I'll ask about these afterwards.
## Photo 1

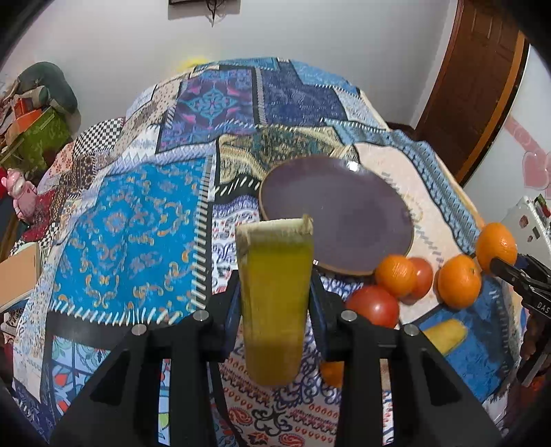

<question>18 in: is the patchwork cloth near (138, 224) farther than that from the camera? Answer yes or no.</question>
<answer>No</answer>
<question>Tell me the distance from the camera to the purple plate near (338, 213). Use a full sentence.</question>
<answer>The estimated depth of the purple plate near (338, 213) from the camera is 9.7 in.</answer>
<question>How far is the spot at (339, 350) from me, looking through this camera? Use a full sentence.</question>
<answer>The distance from the camera to the spot at (339, 350) comes out to 2.5 in.</answer>
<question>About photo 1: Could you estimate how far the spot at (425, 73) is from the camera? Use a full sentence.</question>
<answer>The spot at (425, 73) is at a depth of 50.4 in.</answer>
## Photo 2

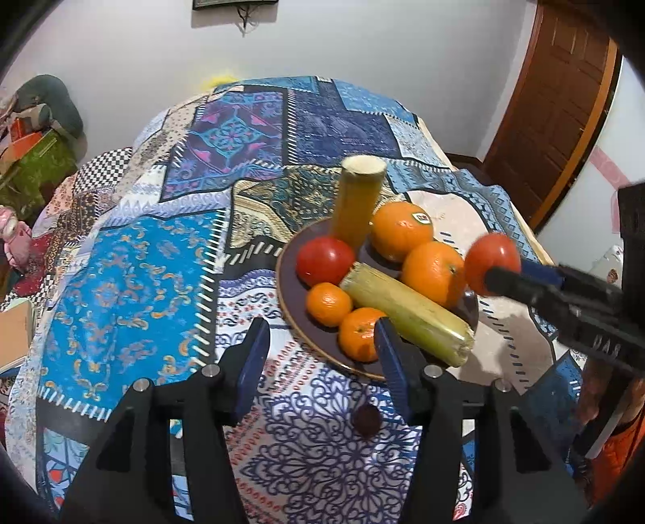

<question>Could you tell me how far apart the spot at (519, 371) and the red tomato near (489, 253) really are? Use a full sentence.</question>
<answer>The Euclidean distance from the spot at (519, 371) to the red tomato near (489, 253) measures 5.7 in.</answer>
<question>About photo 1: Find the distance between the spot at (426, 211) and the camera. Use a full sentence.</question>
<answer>From the look of it, the spot at (426, 211) is 10.3 in from the camera.</answer>
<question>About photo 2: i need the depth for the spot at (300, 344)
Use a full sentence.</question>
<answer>The image puts the spot at (300, 344) at a depth of 7.1 in.</answer>
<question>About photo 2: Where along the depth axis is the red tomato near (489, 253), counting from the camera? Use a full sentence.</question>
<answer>The red tomato near (489, 253) is at a depth of 5.4 in.</answer>
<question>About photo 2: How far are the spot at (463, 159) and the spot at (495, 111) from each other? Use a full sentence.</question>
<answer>The vector from the spot at (463, 159) to the spot at (495, 111) has a length of 22.7 in.</answer>
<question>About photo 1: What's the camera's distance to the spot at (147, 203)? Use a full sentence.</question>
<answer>The scene depth at the spot at (147, 203) is 9.1 in.</answer>
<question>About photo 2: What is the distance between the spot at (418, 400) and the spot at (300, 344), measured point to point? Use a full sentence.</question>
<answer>The spot at (300, 344) lies at a distance from the spot at (418, 400) of about 5.0 in.</answer>
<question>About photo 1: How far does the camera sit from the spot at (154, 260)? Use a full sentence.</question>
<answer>Seen from the camera, the spot at (154, 260) lies at a depth of 7.0 in.</answer>
